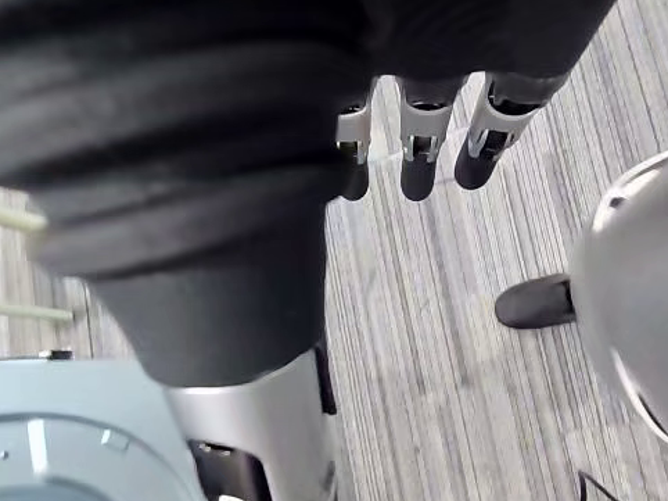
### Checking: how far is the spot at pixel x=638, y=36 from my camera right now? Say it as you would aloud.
six hundred eighteen millimetres

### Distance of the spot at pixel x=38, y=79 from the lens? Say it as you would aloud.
forty-three millimetres

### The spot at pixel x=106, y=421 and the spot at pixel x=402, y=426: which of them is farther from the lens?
the spot at pixel x=402, y=426

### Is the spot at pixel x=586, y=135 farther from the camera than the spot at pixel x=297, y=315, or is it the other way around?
the spot at pixel x=586, y=135

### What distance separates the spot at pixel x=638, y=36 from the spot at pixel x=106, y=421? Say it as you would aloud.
eight hundred seventy-three millimetres

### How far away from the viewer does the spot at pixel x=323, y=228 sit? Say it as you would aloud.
sixty-two millimetres

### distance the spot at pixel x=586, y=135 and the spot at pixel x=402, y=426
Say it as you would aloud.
five hundred seventeen millimetres

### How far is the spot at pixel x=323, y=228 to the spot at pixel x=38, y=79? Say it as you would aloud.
thirty-five millimetres

